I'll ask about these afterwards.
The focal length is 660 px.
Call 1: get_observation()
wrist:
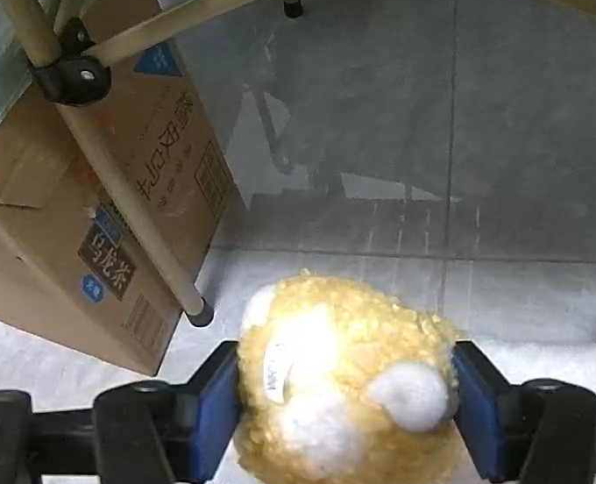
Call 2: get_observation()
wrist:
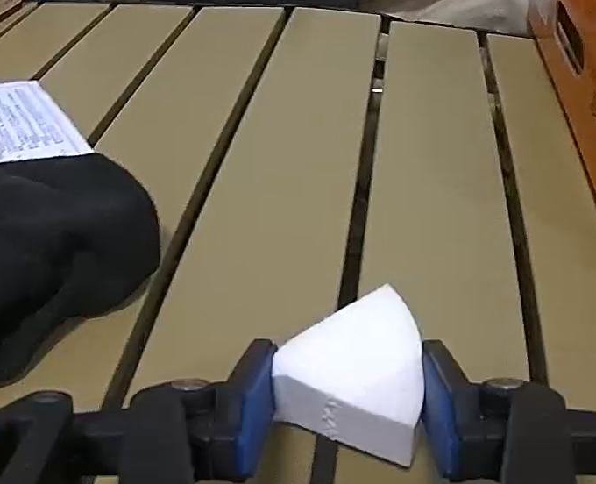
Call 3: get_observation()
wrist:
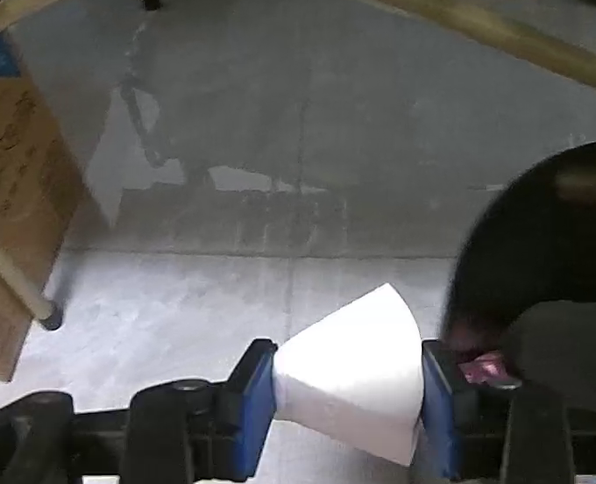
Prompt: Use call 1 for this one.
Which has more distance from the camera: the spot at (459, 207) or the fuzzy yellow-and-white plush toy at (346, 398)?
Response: The spot at (459, 207).

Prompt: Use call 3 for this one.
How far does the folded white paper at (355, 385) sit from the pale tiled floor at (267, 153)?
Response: 20.3 inches.

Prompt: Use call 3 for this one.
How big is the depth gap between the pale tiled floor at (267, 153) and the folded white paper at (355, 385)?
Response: 19.7 inches.

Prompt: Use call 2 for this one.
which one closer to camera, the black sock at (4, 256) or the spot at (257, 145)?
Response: The black sock at (4, 256).

